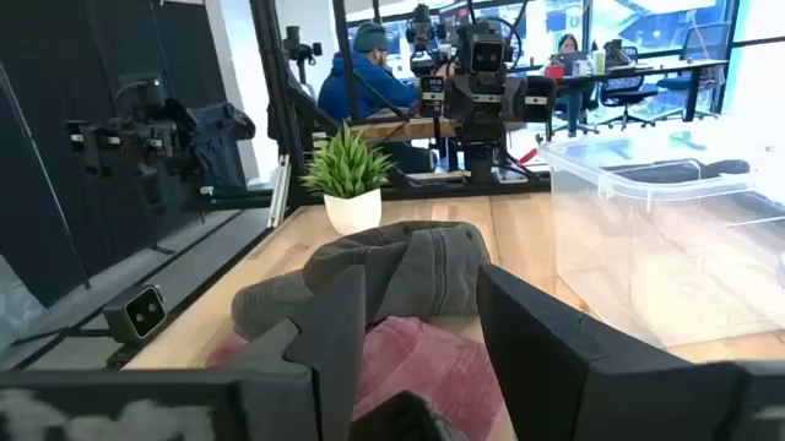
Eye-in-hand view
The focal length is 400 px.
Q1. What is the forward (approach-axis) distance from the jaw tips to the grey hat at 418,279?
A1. 23.6cm more.

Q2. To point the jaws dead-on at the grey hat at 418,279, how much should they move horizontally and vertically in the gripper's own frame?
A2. Go 1.5cm right and 12.8cm down.

